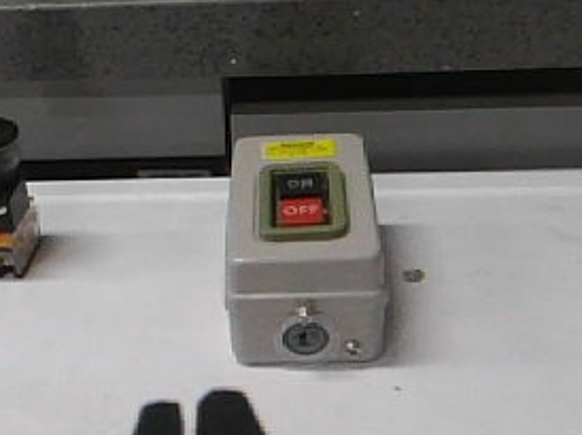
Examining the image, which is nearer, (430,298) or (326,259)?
(326,259)

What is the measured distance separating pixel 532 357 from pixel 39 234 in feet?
0.740

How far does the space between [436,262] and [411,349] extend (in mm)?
62

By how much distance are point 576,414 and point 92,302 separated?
0.633ft

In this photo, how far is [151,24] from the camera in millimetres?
478

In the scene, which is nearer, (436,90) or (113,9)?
(113,9)

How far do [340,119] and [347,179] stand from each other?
104 millimetres

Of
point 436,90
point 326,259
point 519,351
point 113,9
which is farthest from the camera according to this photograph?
point 436,90

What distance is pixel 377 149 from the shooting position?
52.4cm

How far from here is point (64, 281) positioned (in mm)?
449

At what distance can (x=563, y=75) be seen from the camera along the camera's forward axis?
1.668 ft

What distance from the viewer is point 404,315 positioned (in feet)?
1.389

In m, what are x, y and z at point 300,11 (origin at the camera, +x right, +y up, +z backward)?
(0.004, 0.093, -0.473)

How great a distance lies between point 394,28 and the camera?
18.76 inches

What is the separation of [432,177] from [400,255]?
74mm

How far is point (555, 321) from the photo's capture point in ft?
1.370

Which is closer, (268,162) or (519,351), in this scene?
(519,351)

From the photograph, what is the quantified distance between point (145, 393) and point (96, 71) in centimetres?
17.6

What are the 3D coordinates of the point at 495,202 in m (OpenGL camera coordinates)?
(0.094, 0.007, -0.497)

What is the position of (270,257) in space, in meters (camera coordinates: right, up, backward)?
(-0.007, -0.014, -0.371)

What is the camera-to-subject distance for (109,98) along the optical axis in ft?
1.675

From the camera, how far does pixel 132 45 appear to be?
0.483 meters

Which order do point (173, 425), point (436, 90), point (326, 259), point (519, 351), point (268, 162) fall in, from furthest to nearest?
point (436, 90)
point (268, 162)
point (519, 351)
point (326, 259)
point (173, 425)
